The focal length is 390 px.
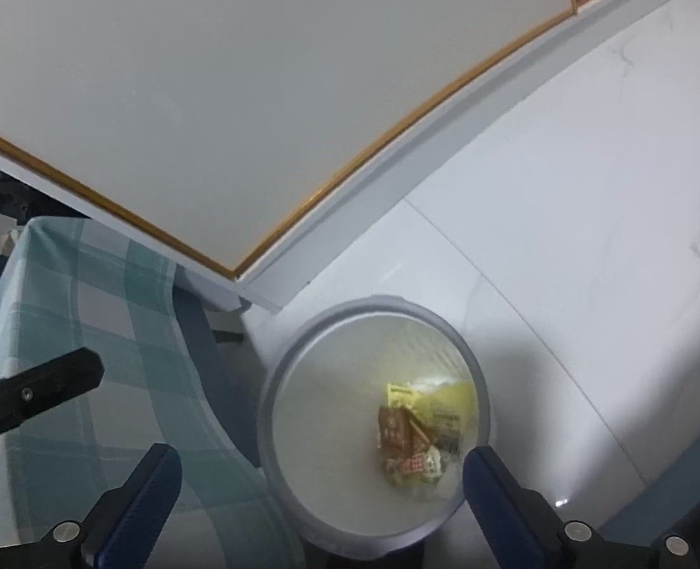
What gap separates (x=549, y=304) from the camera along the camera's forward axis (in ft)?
1.513

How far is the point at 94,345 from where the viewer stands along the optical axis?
1.059 ft

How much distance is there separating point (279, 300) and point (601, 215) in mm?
525

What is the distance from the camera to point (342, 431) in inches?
16.48

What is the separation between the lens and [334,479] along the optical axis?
0.359m

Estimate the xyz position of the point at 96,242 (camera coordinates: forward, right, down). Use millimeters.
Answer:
(430, -325, -65)

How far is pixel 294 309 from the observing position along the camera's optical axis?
2.140ft

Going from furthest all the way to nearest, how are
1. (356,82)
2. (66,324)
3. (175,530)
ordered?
(356,82) > (66,324) > (175,530)

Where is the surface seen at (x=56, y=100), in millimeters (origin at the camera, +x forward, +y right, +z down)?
(274, -279, -196)

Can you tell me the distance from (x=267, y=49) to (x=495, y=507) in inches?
17.36

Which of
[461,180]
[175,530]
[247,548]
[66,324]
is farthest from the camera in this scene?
[461,180]

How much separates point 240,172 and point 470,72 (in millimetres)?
367

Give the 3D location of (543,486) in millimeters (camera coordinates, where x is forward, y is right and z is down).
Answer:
(377, 235, 227)

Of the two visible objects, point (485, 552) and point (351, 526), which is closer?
point (351, 526)

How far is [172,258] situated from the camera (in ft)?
1.583

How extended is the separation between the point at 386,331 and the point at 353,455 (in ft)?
0.559

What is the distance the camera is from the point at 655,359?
364 millimetres

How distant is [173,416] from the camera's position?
346mm

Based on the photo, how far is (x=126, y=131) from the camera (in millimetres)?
344

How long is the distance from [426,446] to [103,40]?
56.1cm

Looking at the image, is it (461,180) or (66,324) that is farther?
(461,180)

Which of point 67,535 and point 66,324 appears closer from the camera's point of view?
point 67,535

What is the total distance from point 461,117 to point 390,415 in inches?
18.18
